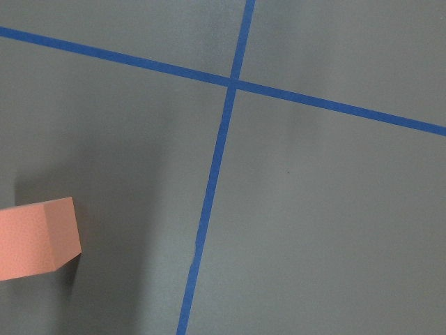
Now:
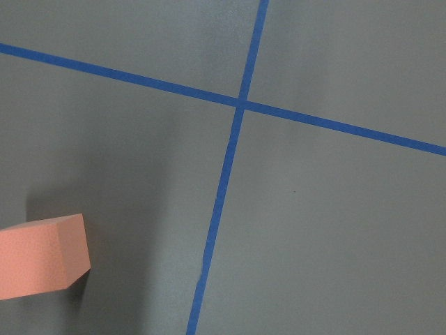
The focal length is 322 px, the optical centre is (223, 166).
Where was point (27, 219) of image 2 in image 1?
[16, 202]
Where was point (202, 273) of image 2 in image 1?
[195, 256]
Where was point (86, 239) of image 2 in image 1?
[76, 223]
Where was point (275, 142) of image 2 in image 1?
[268, 123]
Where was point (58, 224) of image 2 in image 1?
[45, 205]
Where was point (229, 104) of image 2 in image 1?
[221, 83]
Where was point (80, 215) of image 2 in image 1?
[70, 198]
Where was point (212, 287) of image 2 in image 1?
[206, 271]
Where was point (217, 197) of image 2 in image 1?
[210, 180]
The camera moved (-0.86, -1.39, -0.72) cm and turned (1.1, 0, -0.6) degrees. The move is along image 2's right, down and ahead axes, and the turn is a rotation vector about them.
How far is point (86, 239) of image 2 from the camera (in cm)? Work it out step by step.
In image 1: (76, 223)
Lens distortion: small
With the camera's turn undone = (76, 223) rotated by (-1.1, 0, 0.6) degrees = (75, 228)
Shift in x = 75 - 86 = -11 px
Pixels from centre = 75 - 223 = -148 px
Depth = (focal length · move right - pixels from centre · move ahead) / shift = (322 · (-0.86) - (-148) · (-0.72)) / (-11) = (-276.92 - 106.56) / (-11) = -383.48 / (-11) = 34.9 cm
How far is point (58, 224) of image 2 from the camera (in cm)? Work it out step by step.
In image 1: (45, 205)
Lens distortion: small
With the camera's turn undone = (45, 205) rotated by (-1.1, 0, 0.6) degrees = (44, 209)
Shift in y = 209 - 224 = -15 px
Pixels from centre = 209 - 166 = 43 px
Depth = (focal length · move down - pixels from centre · move ahead) / shift = (322 · (-1.39) - 43 · (-0.72)) / (-15) = (-447.58 - (-30.96)) / (-15) = -416.62 / (-15) = 27.8 cm
